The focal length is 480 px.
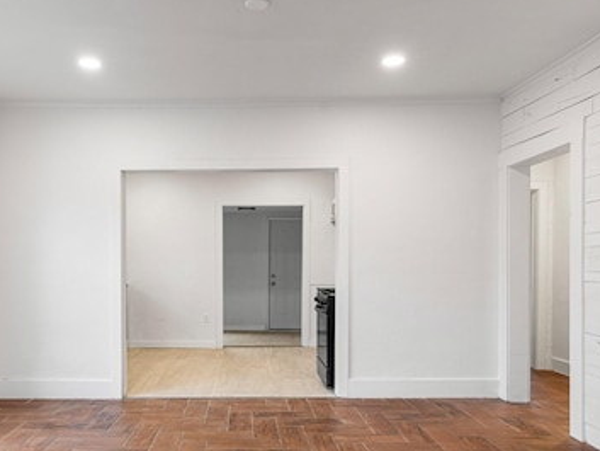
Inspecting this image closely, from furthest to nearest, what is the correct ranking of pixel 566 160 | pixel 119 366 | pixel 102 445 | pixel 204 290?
pixel 204 290 → pixel 566 160 → pixel 119 366 → pixel 102 445

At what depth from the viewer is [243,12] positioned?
2.60 metres

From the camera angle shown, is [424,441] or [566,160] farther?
[566,160]

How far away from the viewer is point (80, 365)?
12.0ft

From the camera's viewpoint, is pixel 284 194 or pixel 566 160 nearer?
pixel 566 160

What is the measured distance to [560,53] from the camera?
3.41 metres

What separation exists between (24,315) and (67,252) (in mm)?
630

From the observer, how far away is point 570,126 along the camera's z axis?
11.0ft

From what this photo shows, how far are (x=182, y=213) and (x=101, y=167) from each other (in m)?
2.71

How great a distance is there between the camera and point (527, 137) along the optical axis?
3.81 m

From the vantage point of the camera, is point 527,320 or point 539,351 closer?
point 527,320

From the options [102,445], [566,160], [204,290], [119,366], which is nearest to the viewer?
[102,445]

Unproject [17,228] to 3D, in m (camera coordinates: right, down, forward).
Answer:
(-2.34, 0.03, 3.68)

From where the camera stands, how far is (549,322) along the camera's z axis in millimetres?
5235

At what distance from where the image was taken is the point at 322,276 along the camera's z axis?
6793mm

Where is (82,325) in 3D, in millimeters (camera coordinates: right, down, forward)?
(-1813, 831, 3688)

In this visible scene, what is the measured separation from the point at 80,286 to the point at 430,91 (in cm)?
319

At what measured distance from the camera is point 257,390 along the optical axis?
160 inches

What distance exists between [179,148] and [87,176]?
0.79 m

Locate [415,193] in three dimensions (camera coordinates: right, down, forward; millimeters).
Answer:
(912, -245, 4102)

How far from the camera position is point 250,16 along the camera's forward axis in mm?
2637

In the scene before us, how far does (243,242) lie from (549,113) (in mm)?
5577

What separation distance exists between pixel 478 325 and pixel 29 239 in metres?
3.77
